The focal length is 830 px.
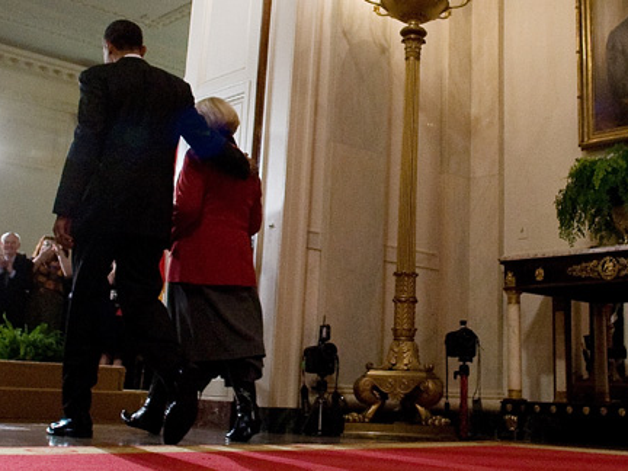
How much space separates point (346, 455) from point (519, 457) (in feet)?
2.24

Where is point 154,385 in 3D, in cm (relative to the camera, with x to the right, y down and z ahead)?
(-59, 56, 311)

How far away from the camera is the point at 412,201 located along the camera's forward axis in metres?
4.37

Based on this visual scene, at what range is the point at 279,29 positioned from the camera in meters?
4.64

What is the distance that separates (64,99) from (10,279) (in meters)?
6.57

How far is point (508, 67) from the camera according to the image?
514cm

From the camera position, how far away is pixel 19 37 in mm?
11347

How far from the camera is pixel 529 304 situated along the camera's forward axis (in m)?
4.69

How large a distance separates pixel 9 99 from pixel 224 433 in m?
9.40

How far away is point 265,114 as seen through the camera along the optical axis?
457 cm

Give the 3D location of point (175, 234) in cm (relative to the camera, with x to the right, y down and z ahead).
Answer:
(-55, 0, 330)

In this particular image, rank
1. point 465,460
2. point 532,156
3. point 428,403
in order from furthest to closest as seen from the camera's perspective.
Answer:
point 532,156 → point 428,403 → point 465,460

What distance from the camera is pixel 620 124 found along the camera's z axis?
179 inches

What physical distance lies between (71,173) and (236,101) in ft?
7.41

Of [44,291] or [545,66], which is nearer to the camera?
[545,66]

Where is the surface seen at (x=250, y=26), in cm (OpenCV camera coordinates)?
(-37, -121, 483)

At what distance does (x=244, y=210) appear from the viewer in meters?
3.40

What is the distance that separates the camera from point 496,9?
524 centimetres

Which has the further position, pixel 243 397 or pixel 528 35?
pixel 528 35

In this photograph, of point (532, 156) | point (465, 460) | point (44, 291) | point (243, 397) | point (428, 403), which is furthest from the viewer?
point (44, 291)

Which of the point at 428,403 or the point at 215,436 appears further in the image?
the point at 428,403

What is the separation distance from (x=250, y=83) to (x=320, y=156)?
0.62 m

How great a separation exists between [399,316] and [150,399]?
1.59 meters
